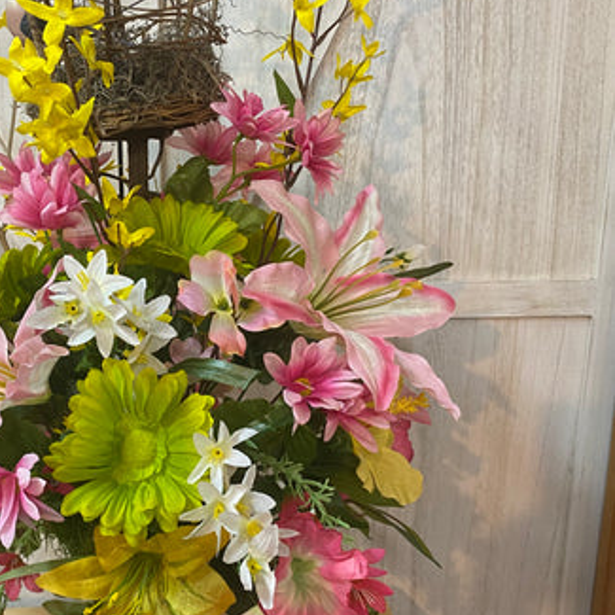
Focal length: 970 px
From this vantage point, how far off is the artificial flower near (343, 288)? about 66.5 cm
Could you work out the distance between the artificial flower near (343, 288) and the yellow flower cluster near (53, 17)? about 26.2 cm
Relative to the camera, is the spot at pixel (561, 222) farther off than the spot at pixel (175, 447)? True or false? true
What is the true 3D distance from the spot at pixel (474, 347) to the spot at pixel (561, 222)? about 16.3 cm
Checking: how far is the spot at pixel (358, 290) from the spot at pixel (175, 447)? about 16.4 cm
How far is the yellow flower cluster near (53, 17) from me, looking through this camera? about 59.4 cm
